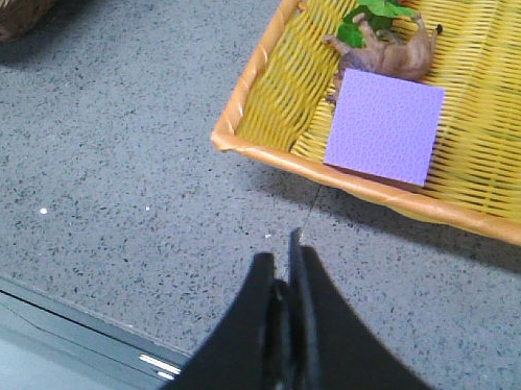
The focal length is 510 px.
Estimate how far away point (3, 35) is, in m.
0.448
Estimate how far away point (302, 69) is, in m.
0.384
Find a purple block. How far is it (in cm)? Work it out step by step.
Pixel: (387, 117)
Edge pixels: (334, 115), (434, 137)
Size in pixels = sqrt((434 - 334)**2 + (137 - 115)**2) = 102 px
True size ~ 5.9 cm
Distance from the camera = focal length * true size / size in pixels = 510 * 5.9 / 102 = 29.5 cm
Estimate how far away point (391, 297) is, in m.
0.318
